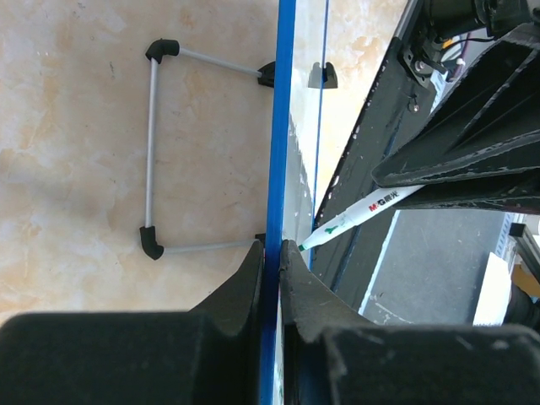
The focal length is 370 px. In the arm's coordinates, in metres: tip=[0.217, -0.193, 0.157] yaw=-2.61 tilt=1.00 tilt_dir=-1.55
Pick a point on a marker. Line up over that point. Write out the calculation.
Marker: at (382, 197)
Spot straight below the gripper: (151, 222)
Gap right in the image ≈ 0.056 m
Gap up in the image ≈ 0.020 m
Image right, in the arm's axes = (cos(yaw), sin(yaw)) = (cos(-2.61), sin(-2.61)) = (-0.862, -0.507)
Image up, in the arm's axes = (-sin(yaw), cos(yaw)) = (0.507, -0.862)
Move = gap right * image right + gap up * image up = 0.056 * (-0.862, -0.507) + 0.020 * (0.507, -0.862) = (-0.038, -0.046) m
Goal = tip + move = (0.217, -0.193) + (-0.038, -0.046) = (0.179, -0.239) m
Distance to move = sqrt((-0.038)^2 + (-0.046)^2) = 0.060 m
Lined up before moving (within 0.02 m)? 0.060 >= 0.02, so no
